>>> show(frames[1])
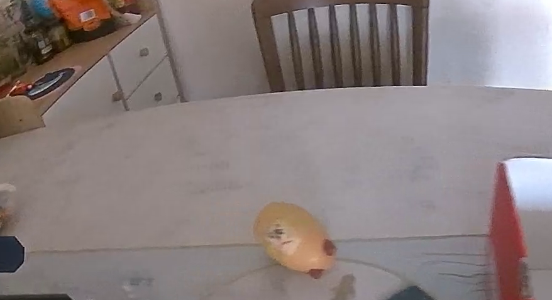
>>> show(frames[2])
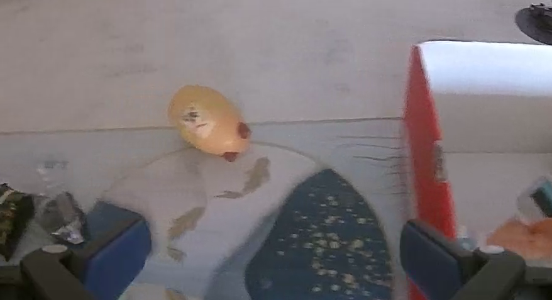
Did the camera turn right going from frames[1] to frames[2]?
yes
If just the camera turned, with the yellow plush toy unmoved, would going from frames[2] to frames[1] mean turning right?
no
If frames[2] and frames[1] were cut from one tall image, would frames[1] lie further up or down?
up
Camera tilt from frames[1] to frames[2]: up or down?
down
